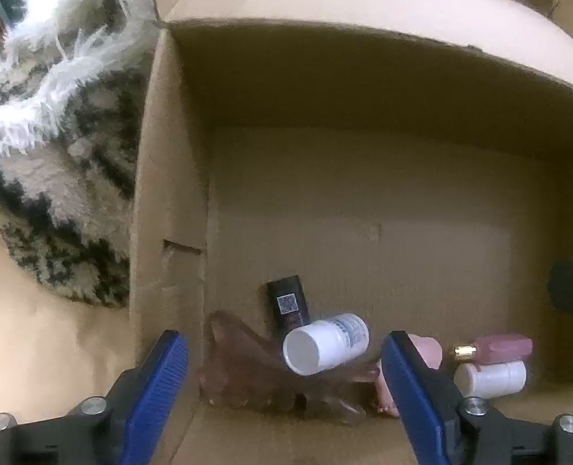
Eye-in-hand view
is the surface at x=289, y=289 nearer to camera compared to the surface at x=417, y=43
No

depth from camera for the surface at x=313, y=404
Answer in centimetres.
18.1 cm

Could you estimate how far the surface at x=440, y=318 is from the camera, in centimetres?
21.1 cm

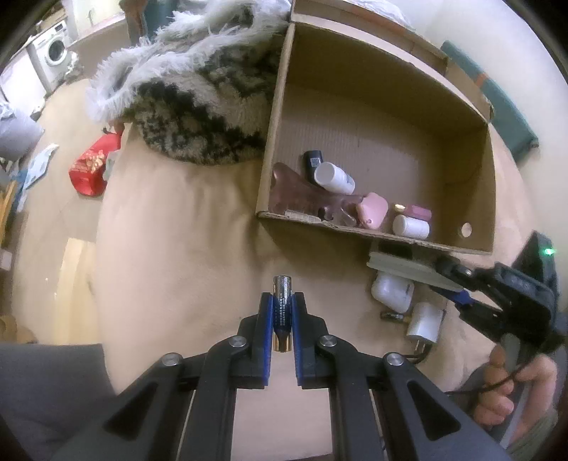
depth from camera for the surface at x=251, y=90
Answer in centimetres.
19.0 cm

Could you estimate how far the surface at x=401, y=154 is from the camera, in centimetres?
25.5 cm

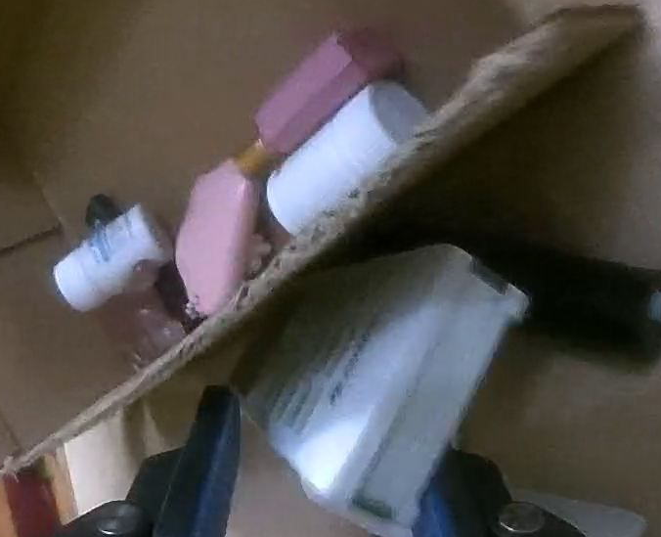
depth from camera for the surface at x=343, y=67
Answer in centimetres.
14.6 cm

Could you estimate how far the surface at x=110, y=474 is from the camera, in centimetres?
33.2 cm

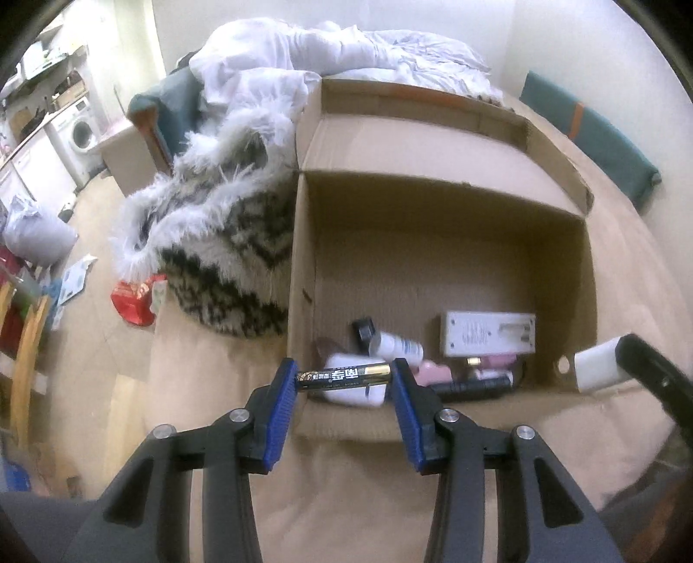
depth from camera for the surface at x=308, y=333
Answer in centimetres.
23.8 cm

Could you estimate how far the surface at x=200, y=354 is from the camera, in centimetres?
26.5 cm

